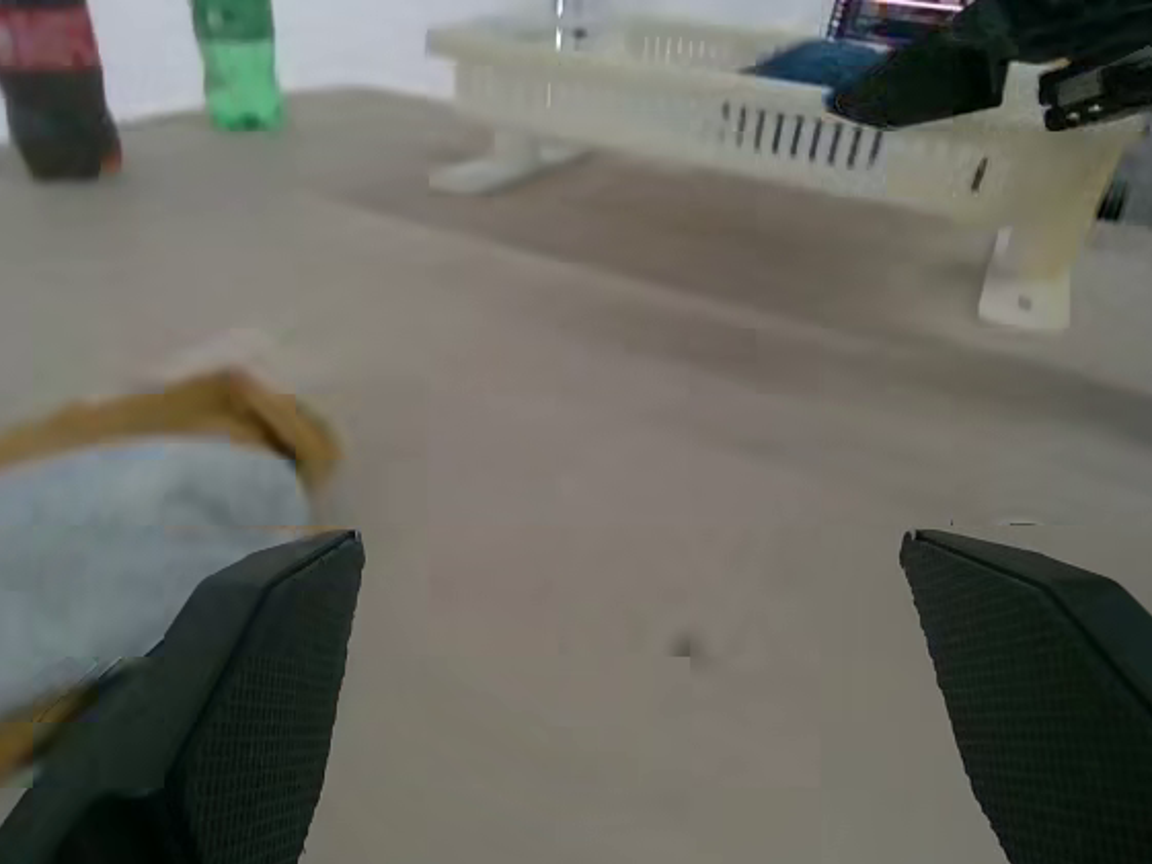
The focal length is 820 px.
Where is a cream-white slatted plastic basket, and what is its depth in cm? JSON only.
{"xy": [962, 175], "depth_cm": 35.6}
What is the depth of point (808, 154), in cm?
38.5
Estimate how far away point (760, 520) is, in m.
0.257
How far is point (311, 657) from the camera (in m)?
0.083
